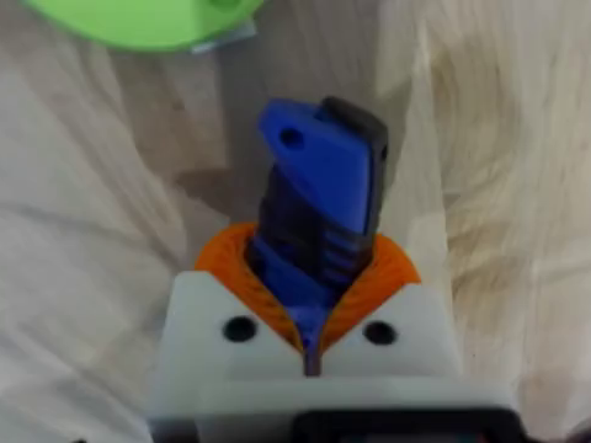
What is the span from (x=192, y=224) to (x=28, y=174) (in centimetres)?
6.8

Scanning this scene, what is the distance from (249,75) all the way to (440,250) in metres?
0.137

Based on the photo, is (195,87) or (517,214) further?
(517,214)

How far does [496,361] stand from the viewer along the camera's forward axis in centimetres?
32.4

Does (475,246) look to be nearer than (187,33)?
No

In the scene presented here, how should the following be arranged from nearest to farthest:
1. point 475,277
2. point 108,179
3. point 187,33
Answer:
point 187,33
point 108,179
point 475,277

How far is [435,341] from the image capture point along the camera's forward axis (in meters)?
0.123

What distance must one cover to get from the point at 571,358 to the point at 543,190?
0.622ft

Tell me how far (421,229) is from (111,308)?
165 mm

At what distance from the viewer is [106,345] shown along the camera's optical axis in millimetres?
257

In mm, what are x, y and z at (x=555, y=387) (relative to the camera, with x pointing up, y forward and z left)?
(-135, 367, -212)

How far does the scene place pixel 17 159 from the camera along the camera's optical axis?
17.4 cm

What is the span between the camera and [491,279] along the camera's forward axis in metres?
0.259

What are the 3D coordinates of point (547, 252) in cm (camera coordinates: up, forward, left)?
(-1.7, 24.8, -13.9)

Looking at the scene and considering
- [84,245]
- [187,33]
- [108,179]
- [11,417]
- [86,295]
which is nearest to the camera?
[187,33]

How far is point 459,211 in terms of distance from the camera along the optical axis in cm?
21.9

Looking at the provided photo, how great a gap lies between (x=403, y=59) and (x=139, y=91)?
97 mm

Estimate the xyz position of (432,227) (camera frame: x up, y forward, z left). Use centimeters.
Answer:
(-0.3, 22.4, -6.8)

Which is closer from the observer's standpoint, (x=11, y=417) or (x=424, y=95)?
(x=424, y=95)

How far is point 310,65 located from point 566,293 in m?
0.223

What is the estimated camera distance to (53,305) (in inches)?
9.06

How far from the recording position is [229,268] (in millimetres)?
166

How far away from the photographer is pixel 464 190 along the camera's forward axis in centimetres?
21.0
